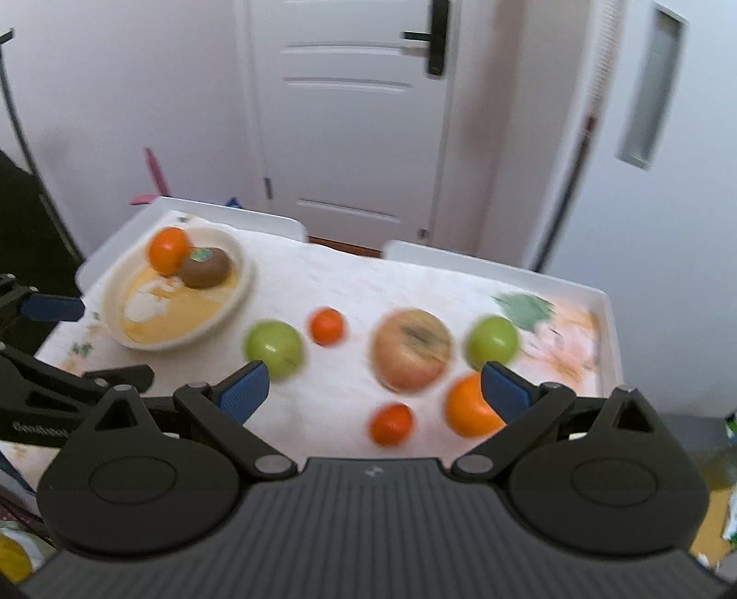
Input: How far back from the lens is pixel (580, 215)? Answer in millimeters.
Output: 363
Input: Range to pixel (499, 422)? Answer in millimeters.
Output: 245
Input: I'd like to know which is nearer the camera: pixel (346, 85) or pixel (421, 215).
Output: pixel (346, 85)
